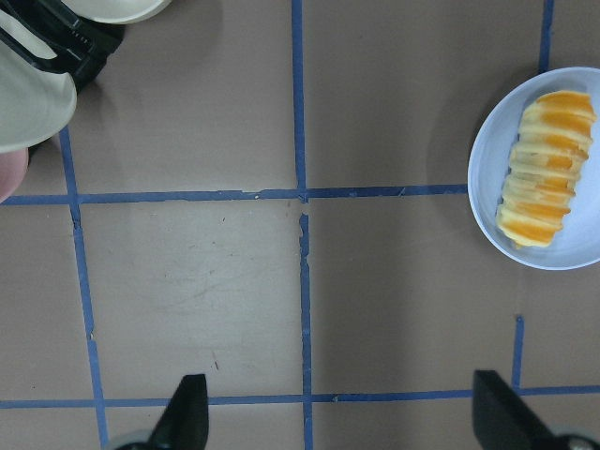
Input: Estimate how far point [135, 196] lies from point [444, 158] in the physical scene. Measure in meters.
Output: 0.326 m.
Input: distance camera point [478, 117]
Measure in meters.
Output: 0.444 m.
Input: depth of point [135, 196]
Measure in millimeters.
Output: 457 mm.
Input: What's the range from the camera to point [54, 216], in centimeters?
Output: 46.1 cm.
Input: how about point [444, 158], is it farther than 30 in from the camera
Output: No.
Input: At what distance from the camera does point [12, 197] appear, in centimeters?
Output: 45.6 cm.
